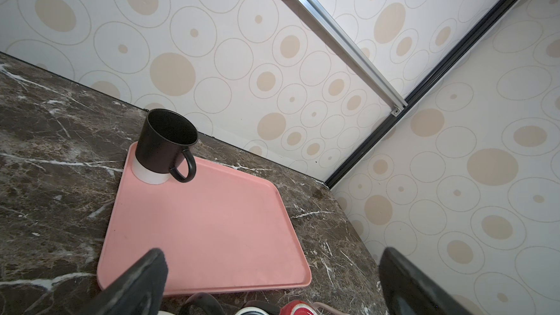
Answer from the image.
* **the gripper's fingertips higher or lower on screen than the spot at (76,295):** Higher.
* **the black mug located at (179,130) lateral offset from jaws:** Left: 17.3 cm.
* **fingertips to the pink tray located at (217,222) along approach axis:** 23.7 cm.
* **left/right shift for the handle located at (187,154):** Left: 13.7 cm.
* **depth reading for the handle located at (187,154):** 35.4 cm.
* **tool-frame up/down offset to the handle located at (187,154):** Down: 9.3 cm.
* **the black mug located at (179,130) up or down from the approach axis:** Down.
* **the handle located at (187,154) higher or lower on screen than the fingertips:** Higher.
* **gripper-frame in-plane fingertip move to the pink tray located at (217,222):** Left: 10.3 cm and down: 23.1 cm.
